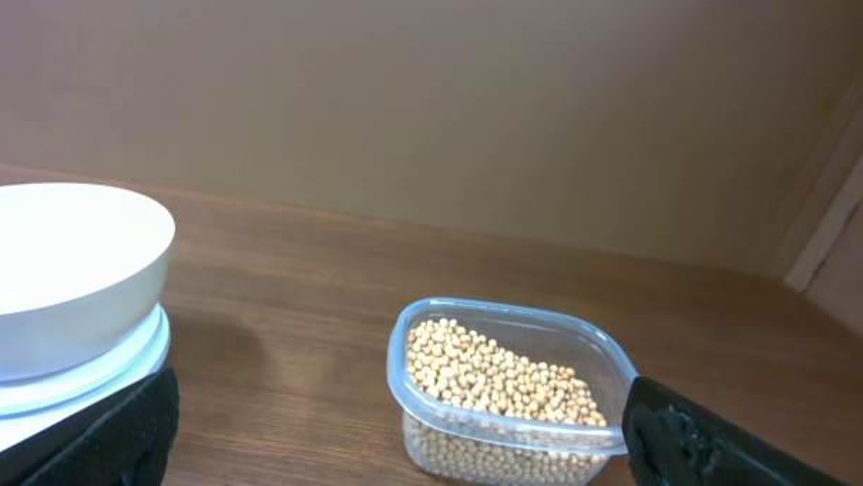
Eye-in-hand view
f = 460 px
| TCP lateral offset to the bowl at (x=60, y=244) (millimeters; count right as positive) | -267 |
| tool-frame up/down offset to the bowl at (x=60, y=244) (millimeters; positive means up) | -87 |
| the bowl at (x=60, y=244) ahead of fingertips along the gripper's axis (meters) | 0.244 |
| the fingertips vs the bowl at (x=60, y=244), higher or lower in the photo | lower |
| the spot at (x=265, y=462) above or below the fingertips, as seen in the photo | below |
